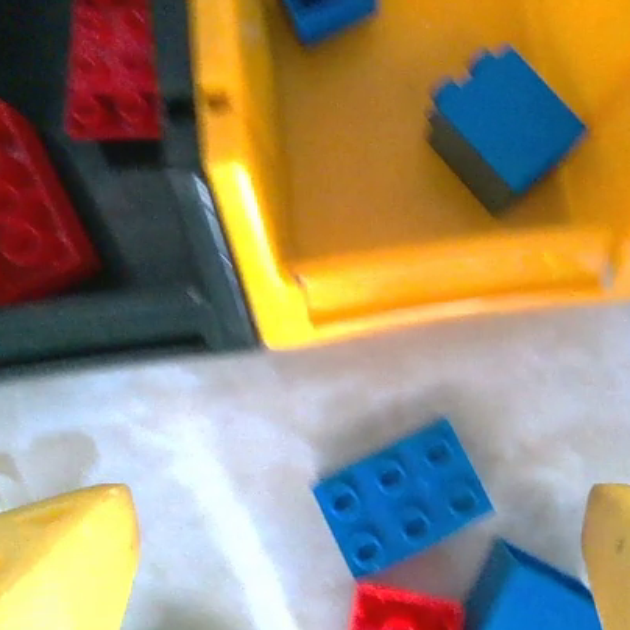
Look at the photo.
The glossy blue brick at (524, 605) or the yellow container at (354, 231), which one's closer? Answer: The glossy blue brick.
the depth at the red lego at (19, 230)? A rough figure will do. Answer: 20cm.
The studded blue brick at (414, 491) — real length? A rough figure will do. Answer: 5cm.
